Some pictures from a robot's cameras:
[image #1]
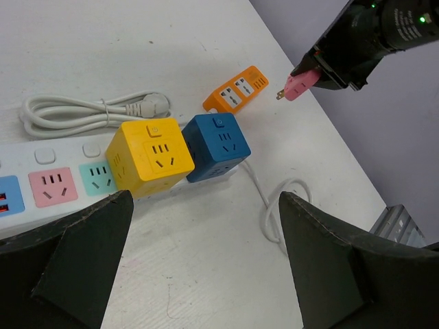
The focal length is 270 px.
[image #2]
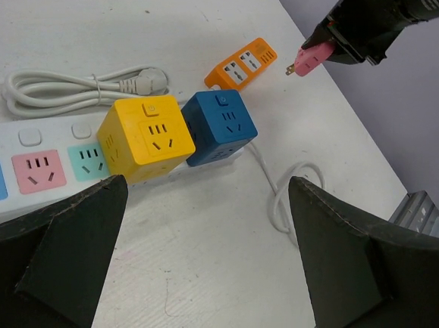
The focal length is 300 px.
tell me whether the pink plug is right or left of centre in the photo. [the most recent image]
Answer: right
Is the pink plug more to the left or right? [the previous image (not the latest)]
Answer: right
